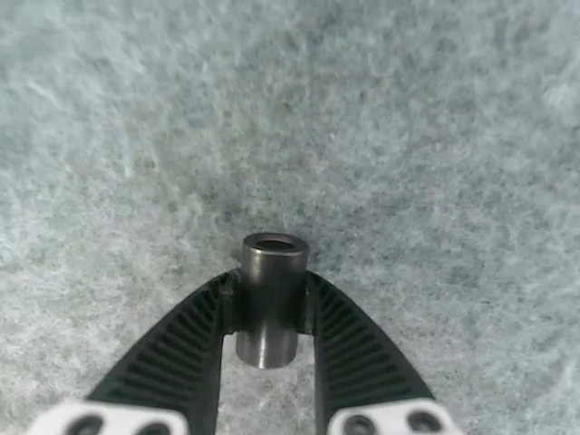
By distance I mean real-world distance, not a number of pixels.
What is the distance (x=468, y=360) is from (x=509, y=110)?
7.9 cm

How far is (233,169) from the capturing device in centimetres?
12.1

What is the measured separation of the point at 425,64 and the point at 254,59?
0.153 ft

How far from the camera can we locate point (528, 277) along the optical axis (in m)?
0.126

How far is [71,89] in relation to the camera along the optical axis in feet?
0.383

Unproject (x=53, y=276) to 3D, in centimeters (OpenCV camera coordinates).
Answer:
(-8.1, 1.9, 13.4)

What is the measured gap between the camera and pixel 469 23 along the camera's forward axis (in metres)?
0.108

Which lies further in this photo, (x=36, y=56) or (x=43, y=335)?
(x=43, y=335)

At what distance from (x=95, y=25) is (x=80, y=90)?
1.8 centimetres

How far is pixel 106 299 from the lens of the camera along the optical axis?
0.135 meters

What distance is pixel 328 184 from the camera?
0.397 feet

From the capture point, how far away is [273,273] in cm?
10.7

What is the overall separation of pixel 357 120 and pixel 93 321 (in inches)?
4.26

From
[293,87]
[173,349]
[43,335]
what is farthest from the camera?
[43,335]

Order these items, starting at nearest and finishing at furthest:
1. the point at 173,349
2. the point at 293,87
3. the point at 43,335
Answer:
the point at 173,349 < the point at 293,87 < the point at 43,335

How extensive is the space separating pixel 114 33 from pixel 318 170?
67 mm

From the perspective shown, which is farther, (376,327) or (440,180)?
(440,180)

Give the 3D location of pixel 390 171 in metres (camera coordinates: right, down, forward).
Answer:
(0.027, -0.014, 0.119)

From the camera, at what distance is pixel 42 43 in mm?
114

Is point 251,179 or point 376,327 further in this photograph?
point 251,179

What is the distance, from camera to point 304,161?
4.70 inches

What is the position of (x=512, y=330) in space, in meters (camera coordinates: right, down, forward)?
(0.068, 0.036, 0.131)
